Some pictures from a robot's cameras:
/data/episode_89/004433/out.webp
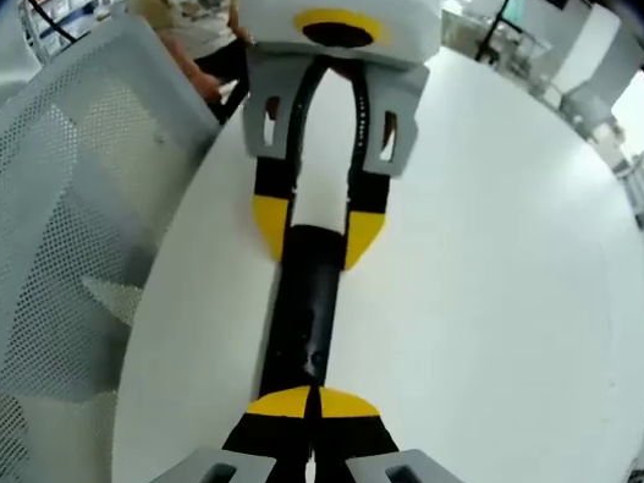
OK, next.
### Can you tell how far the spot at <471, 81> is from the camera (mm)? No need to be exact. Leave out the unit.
355

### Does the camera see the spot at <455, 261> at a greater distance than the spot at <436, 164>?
No

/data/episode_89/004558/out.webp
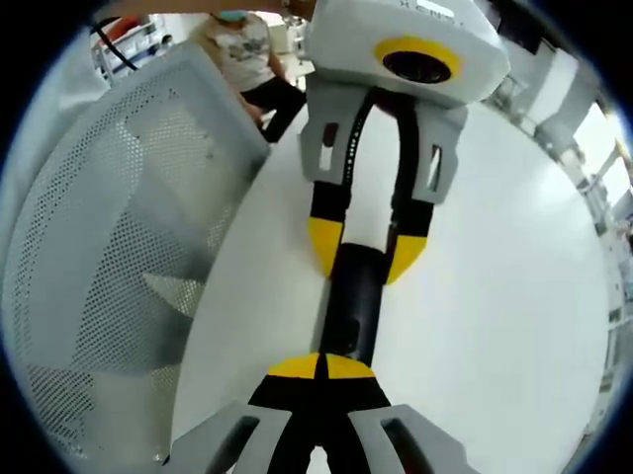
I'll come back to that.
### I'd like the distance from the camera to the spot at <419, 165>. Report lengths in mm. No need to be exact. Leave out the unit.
99

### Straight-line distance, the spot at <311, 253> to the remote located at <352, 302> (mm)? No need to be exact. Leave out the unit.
52

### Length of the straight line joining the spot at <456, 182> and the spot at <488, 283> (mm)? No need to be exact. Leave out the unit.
126

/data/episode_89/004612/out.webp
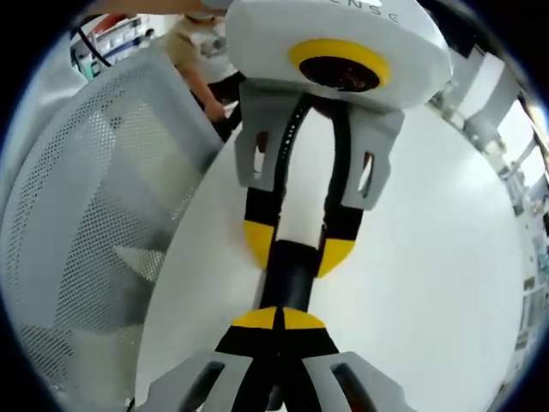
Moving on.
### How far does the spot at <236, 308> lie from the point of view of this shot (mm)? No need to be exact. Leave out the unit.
136

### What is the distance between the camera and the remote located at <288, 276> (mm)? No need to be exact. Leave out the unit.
135

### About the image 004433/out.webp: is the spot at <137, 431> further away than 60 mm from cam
Yes

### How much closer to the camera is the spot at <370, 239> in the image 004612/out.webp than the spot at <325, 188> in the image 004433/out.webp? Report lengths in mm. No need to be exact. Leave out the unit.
37

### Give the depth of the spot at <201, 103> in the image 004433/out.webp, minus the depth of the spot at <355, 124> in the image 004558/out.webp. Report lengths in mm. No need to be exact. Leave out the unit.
103

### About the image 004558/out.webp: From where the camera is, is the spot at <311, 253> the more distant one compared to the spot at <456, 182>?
No

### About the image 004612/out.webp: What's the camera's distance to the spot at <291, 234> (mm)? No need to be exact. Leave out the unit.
164

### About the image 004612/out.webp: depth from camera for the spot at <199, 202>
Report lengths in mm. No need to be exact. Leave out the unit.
171

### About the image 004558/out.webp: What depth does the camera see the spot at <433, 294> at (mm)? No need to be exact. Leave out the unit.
156

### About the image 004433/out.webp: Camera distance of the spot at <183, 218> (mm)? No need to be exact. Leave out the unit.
179

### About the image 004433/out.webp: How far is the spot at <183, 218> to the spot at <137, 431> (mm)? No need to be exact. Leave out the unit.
167

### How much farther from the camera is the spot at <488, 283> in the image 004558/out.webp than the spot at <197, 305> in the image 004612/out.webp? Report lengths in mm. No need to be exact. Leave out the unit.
25

